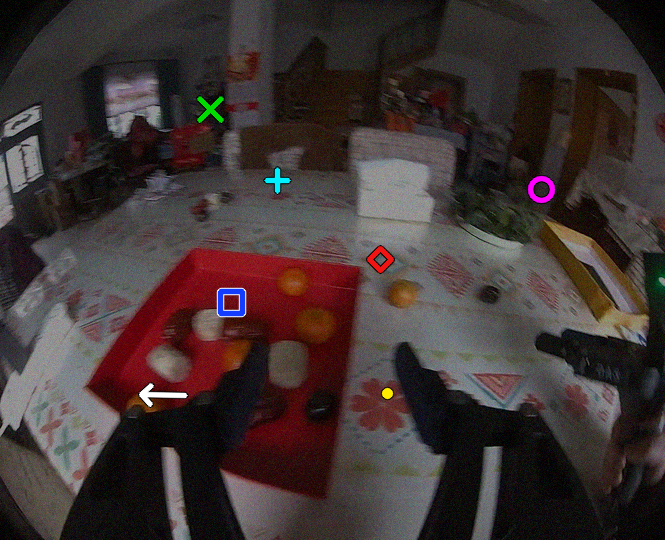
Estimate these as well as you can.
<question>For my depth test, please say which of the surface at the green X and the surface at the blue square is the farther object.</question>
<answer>The surface at the green X.</answer>
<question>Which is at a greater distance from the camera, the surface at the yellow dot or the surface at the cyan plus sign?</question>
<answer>The surface at the cyan plus sign.</answer>
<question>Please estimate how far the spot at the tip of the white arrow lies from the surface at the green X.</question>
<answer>3.027 m.</answer>
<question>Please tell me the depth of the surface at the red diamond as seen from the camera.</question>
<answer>0.361 m.</answer>
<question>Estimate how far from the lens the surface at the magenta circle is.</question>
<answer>2.138 m.</answer>
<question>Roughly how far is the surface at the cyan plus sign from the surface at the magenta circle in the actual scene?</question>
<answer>3.166 m.</answer>
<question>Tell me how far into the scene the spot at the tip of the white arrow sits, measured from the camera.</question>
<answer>0.151 m.</answer>
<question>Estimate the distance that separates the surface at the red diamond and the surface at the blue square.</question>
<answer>0.210 m.</answer>
